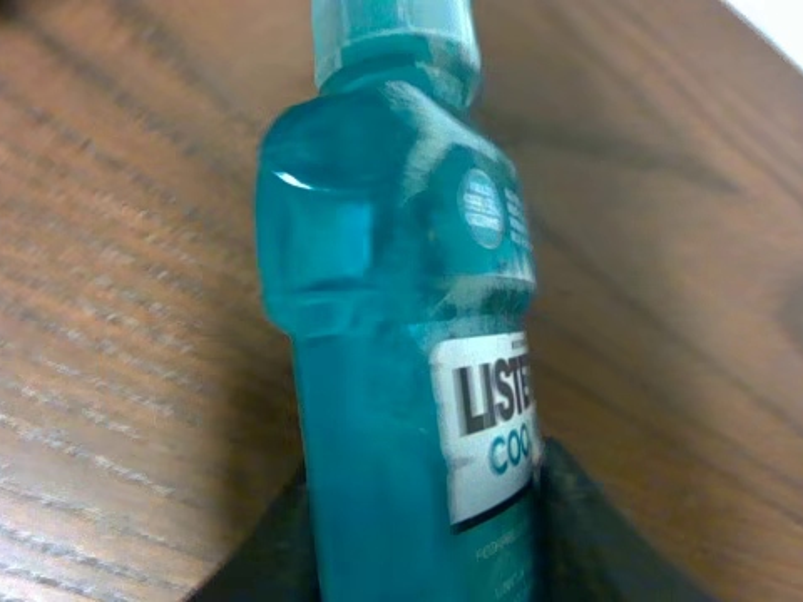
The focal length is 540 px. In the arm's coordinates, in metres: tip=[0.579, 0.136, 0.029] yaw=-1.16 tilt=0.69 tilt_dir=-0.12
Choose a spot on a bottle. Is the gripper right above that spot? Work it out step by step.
Bottle: pixel (395, 248)
Where the gripper would land: (410, 497)
Offset right in the image: about -0.015 m
Offset up in the image: about 0.036 m
Image right, in the arm's axes = (cos(yaw), sin(yaw)) = (cos(-1.16), sin(-1.16)) = (0.399, -0.917)
Image up, in the arm's axes = (-sin(yaw), cos(yaw)) = (0.917, 0.399)
Move = offset right * image right + offset up * image up = -0.015 * (0.399, -0.917) + 0.036 * (0.917, 0.399) = (0.027, 0.028) m
Target = tip + move = (0.579, 0.136) + (0.027, 0.028) = (0.606, 0.164) m
Length of the move = sqrt(0.027^2 + 0.028^2) = 0.039 m
Lined up (within 0.02 m)? 0.039 >= 0.02, so no
